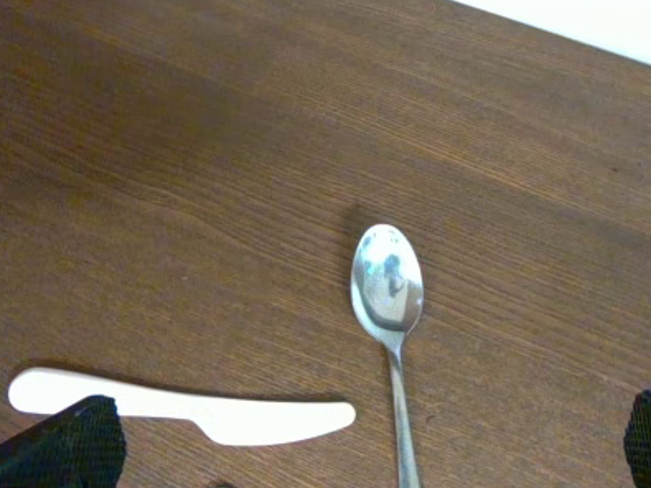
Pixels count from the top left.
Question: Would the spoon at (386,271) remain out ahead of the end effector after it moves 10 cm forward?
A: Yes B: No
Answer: A

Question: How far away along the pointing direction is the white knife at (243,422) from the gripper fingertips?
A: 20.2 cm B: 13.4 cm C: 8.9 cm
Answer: B

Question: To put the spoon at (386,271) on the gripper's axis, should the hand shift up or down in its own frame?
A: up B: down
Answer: B

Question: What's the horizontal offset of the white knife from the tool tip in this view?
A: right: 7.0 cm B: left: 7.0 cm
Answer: B

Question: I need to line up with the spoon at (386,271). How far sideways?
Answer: Right: 0.4 cm

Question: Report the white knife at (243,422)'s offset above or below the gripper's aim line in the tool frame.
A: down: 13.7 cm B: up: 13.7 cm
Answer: A

